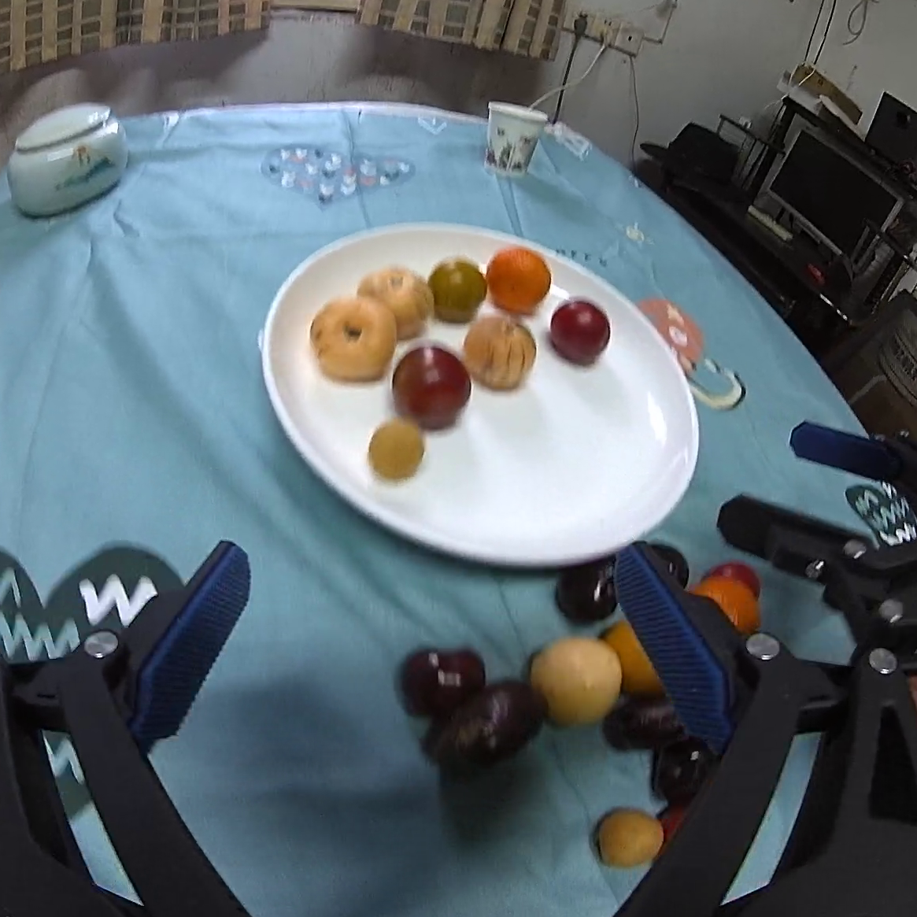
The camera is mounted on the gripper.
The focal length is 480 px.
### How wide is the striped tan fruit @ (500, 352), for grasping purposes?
approximately 40 mm

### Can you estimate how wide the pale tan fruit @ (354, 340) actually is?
approximately 46 mm

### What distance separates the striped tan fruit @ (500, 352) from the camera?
approximately 257 mm

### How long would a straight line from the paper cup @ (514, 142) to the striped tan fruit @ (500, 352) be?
approximately 371 mm

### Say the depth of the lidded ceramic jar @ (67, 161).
approximately 305 mm

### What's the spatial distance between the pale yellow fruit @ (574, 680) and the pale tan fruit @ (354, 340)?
approximately 189 mm

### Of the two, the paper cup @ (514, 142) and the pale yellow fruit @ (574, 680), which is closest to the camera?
the pale yellow fruit

